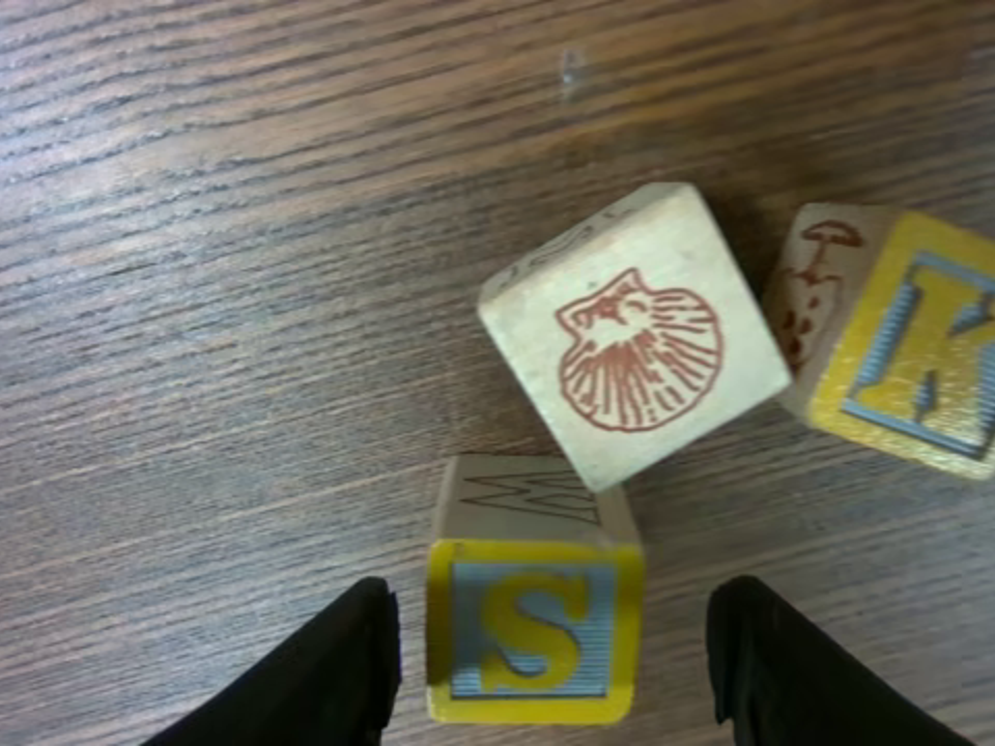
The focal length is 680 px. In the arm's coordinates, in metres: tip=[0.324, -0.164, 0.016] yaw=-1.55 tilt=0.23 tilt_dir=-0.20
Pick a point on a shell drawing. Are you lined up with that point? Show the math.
Shell drawing: at (639, 365)
Where the gripper would land: (559, 612)
Offset right in the picture ≈ 0.010 m
Offset up in the picture ≈ 0.036 m
Picture right, in the arm's axes = (cos(yaw), sin(yaw)) = (cos(-1.55), sin(-1.55)) = (0.021, -1.000)
Picture up, in the arm's axes = (-sin(yaw), cos(yaw)) = (1.000, 0.021)
Move = offset right × picture right + offset up × picture up = 0.010 × (0.021, -1.000) + 0.036 × (1.000, 0.021) = (0.036, -0.009) m
New position = tip + move = (0.324, -0.164) + (0.036, -0.009) = (0.360, -0.173) m
Distance to move = √(0.036² + (-0.009)²) = 0.037 m
Lined up (within 0.02 m)? 0.037 ≥ 0.02, so no
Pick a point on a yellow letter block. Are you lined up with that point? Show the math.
Yellow letter block: at (925, 322)
Where the gripper would land: (559, 612)
Offset right in the picture ≈ 0.046 m
Offset up in the picture ≈ 0.042 m
Picture right, in the arm's axes = (cos(yaw), sin(yaw)) = (cos(-1.55), sin(-1.55)) = (0.021, -1.000)
Picture up, in the arm's axes = (-sin(yaw), cos(yaw)) = (1.000, 0.021)
Move = offset right × picture right + offset up × picture up = 0.046 × (0.021, -1.000) + 0.042 × (1.000, 0.021) = (0.043, -0.045) m
New position = tip + move = (0.324, -0.164) + (0.043, -0.045) = (0.367, -0.209) m
Distance to move = √(0.043² + (-0.045)²) = 0.062 m
Lined up (within 0.02 m)? 0.062 ≥ 0.02, so no
